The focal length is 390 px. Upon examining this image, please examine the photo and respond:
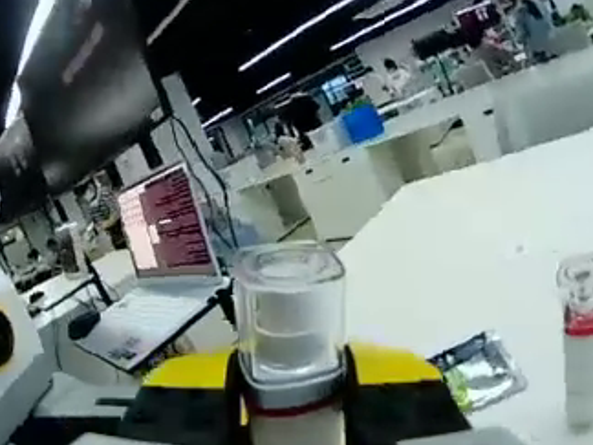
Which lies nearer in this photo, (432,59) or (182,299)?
(182,299)

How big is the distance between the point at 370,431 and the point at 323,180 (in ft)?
10.105

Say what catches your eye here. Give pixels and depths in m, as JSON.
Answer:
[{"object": "flat green sachet", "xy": [476, 369], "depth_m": 0.392}, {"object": "red-banded spray bottle", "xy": [584, 337], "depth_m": 0.216}]

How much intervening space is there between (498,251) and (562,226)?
0.128 meters

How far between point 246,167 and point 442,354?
374.4cm

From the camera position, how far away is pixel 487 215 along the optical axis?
75.5 cm

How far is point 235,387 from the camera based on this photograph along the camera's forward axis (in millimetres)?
97

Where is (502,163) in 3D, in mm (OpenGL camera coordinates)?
(603, 157, -1002)

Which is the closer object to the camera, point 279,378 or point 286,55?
point 279,378

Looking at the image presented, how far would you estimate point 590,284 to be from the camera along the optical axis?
212 millimetres

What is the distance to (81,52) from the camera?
55.9 centimetres

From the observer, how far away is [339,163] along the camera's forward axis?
2.952 m

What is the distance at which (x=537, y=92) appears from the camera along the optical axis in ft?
3.397

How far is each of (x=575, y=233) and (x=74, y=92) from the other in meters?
0.932

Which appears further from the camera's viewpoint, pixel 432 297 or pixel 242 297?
pixel 432 297

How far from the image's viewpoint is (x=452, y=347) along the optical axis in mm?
458

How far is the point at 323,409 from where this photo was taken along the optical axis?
0.318ft

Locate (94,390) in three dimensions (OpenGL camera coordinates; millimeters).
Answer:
(-92, -81, -149)
